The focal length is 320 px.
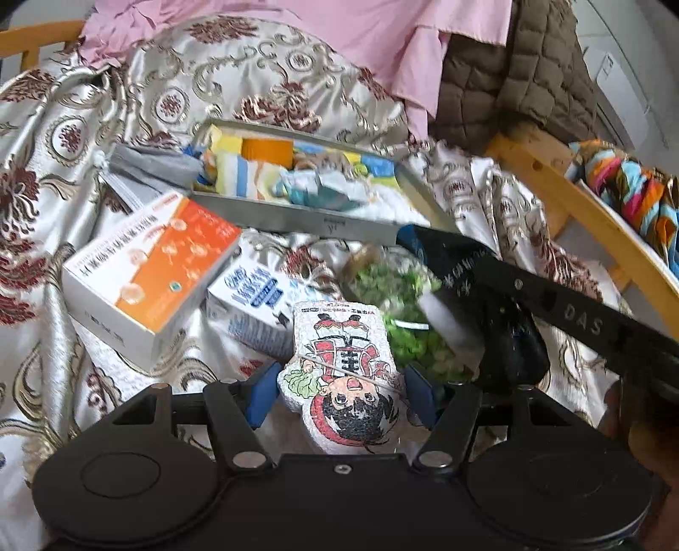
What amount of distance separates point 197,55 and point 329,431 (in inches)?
24.64

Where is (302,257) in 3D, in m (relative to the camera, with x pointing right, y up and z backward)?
(-0.038, 0.033, -0.294)

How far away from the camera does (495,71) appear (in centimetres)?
62.3

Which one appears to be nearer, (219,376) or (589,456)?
(589,456)

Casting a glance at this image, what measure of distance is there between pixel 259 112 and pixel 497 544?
61.2 cm

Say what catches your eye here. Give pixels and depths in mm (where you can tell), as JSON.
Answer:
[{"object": "clear jar", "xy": [399, 305]}, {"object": "blue-and-white milk carton", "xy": [255, 305], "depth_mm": 221}, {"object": "patterned bedspread", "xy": [38, 339]}, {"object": "orange-and-white box", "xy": [149, 271], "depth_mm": 166}, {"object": "grey pouch", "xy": [149, 169], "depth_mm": 226}]

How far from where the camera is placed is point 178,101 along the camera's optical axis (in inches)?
15.33

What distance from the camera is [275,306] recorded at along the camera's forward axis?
227 mm

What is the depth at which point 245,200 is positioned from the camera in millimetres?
286

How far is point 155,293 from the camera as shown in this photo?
15.9 cm

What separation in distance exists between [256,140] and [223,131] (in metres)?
0.141

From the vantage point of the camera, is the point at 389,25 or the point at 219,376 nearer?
the point at 219,376

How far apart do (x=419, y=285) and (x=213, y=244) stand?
154 mm

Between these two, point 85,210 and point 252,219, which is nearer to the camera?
point 85,210

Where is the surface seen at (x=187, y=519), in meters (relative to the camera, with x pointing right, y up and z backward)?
(-0.027, -0.039, -0.039)

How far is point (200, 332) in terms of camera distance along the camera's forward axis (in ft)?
0.675

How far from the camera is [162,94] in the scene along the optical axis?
37.3 cm

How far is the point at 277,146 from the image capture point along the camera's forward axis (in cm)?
36.8
